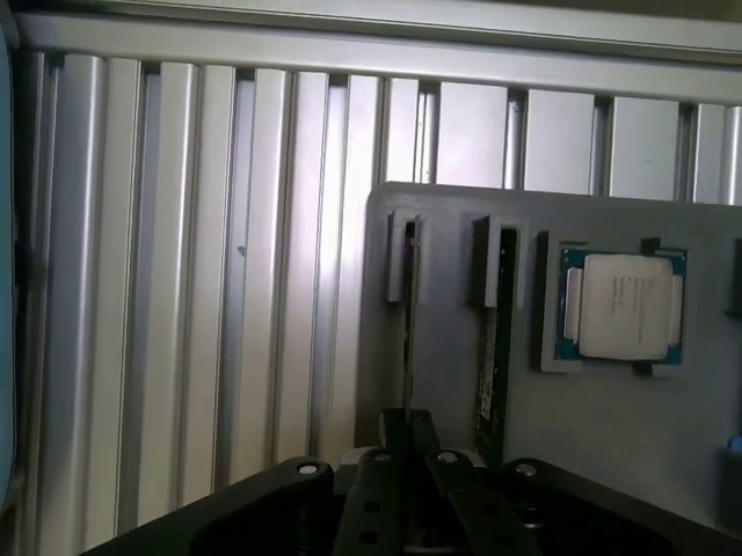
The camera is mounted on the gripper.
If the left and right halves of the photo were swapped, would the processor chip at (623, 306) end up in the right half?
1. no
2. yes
1
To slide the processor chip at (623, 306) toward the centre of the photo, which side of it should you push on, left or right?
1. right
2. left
1
